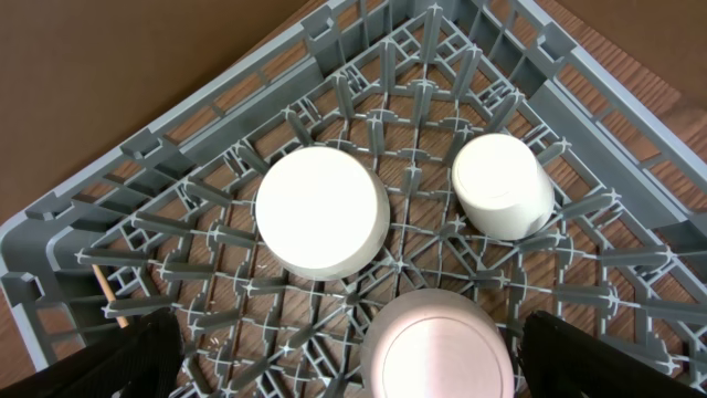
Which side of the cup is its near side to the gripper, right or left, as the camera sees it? left
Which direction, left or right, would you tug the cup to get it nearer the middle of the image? left
